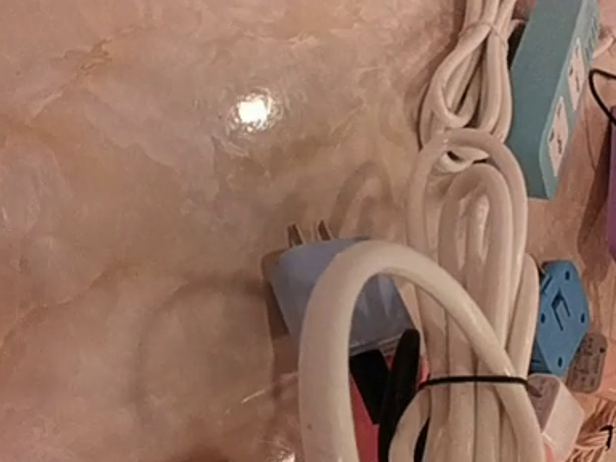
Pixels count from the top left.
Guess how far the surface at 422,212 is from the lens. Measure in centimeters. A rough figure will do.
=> 19 cm
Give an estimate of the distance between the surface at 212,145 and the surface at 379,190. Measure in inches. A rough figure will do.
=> 3 in
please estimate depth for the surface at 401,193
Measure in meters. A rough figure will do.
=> 0.26 m
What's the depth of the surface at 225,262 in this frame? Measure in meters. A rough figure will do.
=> 0.21 m
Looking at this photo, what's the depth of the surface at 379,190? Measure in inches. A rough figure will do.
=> 10 in
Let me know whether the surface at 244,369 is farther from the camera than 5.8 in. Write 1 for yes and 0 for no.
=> 1
